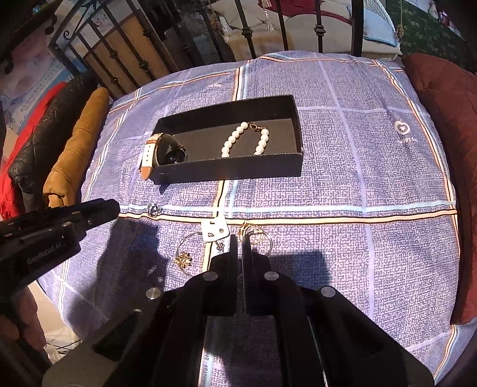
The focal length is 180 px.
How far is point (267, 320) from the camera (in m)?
0.135
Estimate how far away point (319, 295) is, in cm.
6.5
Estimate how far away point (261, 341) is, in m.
0.125
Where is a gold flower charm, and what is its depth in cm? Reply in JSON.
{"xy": [184, 258], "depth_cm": 18.6}
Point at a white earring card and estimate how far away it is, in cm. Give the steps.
Position in the image: (215, 228)
Endpoints: (212, 218), (217, 240)
Size in pixels = sqrt((217 - 212)^2 + (240 - 218)^2) = 23 px
Real size ≈ 2.5 cm
Depth = focal length * real size / size in pixels = 180 * 2.5 / 23 = 19.6 cm
